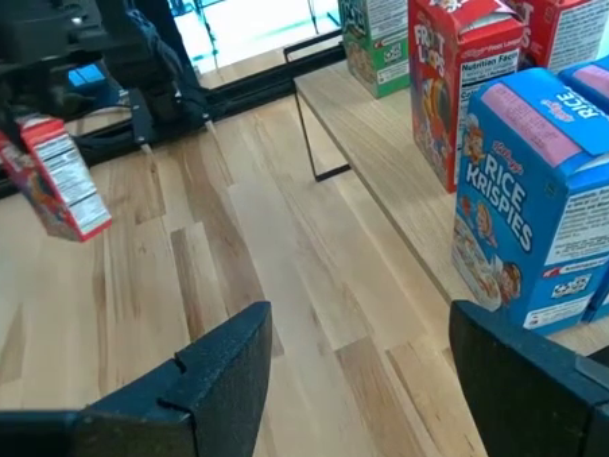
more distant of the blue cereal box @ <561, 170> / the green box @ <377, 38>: the green box
